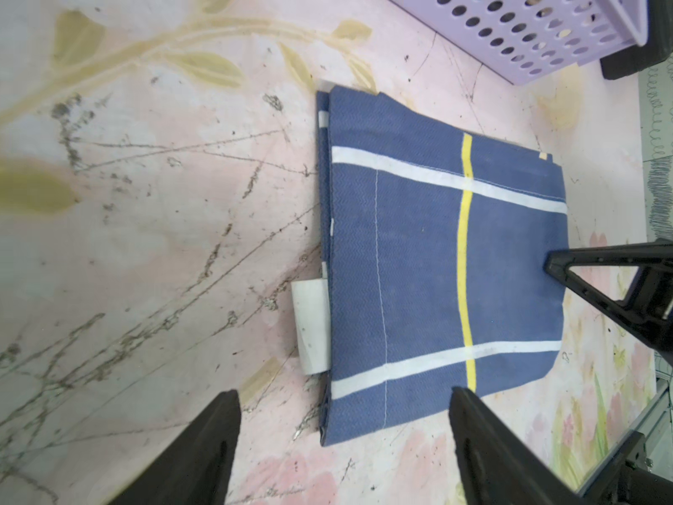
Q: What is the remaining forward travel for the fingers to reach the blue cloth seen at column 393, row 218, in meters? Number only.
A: 0.089
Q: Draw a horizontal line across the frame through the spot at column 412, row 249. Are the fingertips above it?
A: no
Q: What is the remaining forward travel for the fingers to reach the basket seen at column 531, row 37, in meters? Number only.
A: 0.178
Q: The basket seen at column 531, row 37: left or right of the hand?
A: right
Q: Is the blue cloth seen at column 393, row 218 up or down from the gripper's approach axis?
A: up
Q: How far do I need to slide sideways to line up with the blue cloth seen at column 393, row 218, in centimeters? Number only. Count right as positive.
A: 2.7
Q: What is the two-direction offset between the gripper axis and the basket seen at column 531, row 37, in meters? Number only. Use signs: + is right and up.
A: 0.131, 0.121
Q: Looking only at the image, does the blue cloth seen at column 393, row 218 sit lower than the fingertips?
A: no
